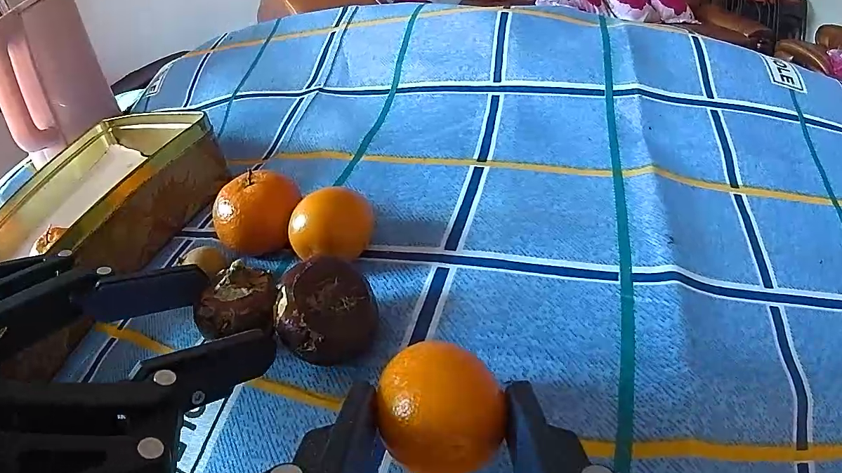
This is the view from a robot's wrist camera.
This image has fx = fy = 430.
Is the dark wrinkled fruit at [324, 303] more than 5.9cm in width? No
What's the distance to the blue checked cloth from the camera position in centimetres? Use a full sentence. By my estimate, the blue checked cloth is 16.5cm from the camera.
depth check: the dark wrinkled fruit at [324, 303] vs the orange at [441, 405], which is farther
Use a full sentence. Measured from the camera, the farther of the dark wrinkled fruit at [324, 303] and the orange at [441, 405] is the dark wrinkled fruit.
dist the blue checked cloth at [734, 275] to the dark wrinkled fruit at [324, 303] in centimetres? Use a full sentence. The real-world distance between the blue checked cloth at [734, 275] and the dark wrinkled fruit at [324, 303] is approximately 17.7cm.
